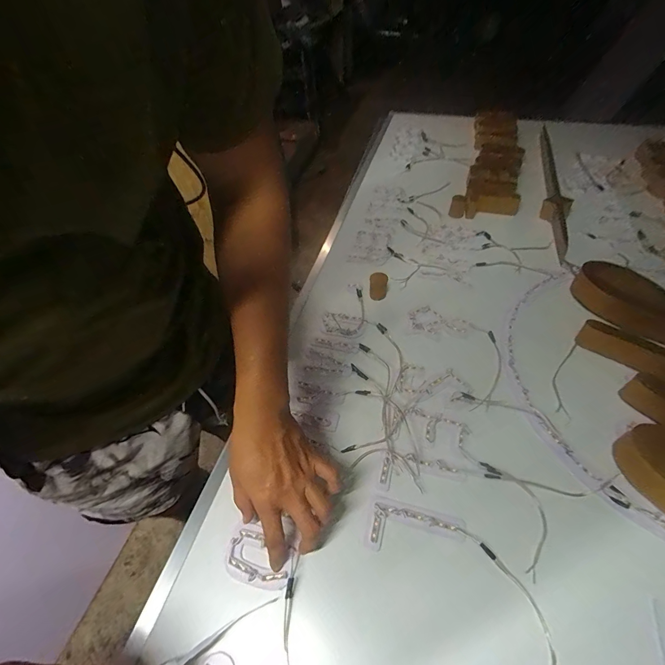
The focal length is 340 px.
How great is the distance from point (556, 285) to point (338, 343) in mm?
410

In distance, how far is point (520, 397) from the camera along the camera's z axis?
498 mm

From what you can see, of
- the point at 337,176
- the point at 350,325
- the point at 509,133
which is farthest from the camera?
the point at 337,176

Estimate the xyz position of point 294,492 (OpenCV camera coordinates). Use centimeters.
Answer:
(-4.1, 16.9, 36.3)

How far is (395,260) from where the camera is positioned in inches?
27.69

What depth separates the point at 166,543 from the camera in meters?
1.055

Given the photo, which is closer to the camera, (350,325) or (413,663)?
(413,663)

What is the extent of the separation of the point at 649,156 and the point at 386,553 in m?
1.036

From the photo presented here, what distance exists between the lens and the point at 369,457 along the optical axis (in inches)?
17.91

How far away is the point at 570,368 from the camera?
530 mm

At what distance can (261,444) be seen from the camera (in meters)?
0.361

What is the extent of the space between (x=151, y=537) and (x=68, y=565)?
0.227 m

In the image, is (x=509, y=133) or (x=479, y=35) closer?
(x=509, y=133)

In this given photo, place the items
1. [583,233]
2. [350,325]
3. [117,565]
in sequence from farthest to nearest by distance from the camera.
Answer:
[117,565] > [583,233] > [350,325]

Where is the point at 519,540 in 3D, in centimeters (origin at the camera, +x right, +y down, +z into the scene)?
(21.1, 23.4, 38.8)

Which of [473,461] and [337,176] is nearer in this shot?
[473,461]

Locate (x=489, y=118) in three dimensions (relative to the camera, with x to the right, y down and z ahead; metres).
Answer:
(0.460, -0.627, 1.008)

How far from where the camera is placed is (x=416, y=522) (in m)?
0.406

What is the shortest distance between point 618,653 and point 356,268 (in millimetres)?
620

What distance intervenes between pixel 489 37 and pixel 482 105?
17.9cm

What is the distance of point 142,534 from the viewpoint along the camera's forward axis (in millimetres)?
1079

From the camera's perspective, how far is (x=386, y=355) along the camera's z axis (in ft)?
1.816

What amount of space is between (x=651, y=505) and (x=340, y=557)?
385mm
